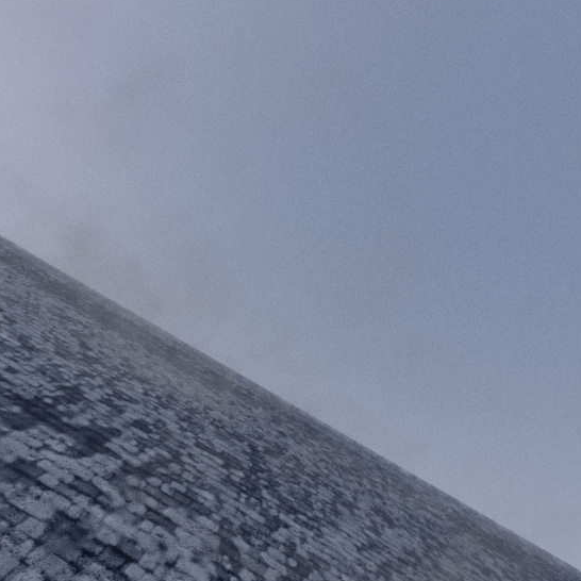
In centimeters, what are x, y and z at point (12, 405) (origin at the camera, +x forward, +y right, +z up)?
(504, -406, -170)

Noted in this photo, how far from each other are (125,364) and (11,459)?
3693 millimetres

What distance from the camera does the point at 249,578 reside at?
4274 millimetres

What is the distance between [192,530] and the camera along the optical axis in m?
4.51

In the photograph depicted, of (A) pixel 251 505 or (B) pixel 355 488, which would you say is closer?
(A) pixel 251 505

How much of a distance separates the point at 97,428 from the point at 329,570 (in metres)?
4.15

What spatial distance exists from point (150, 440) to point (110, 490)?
4.38ft

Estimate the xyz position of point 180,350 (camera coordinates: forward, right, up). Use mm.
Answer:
(10011, -3208, -1793)

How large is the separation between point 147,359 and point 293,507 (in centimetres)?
502

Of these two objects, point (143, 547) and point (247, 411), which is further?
point (247, 411)

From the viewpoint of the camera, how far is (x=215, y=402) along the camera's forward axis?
8280 mm

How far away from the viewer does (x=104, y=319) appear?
9.75 meters

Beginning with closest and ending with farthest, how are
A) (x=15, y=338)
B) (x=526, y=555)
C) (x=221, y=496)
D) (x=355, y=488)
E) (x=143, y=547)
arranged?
1. (x=143, y=547)
2. (x=221, y=496)
3. (x=15, y=338)
4. (x=355, y=488)
5. (x=526, y=555)

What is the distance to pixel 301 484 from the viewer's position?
22.2ft

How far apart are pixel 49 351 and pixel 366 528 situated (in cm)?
708

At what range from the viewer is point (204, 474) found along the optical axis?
5674 millimetres

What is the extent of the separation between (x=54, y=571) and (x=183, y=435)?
306 centimetres

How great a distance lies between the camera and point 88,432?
5280 mm

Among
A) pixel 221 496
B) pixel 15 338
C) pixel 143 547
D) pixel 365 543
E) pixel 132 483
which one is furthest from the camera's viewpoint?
pixel 15 338

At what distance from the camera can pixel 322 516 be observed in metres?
6.14

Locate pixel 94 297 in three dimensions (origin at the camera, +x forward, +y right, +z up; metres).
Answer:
(10.40, -5.92, -0.24)

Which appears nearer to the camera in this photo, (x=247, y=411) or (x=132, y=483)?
(x=132, y=483)

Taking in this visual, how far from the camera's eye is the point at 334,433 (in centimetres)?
979
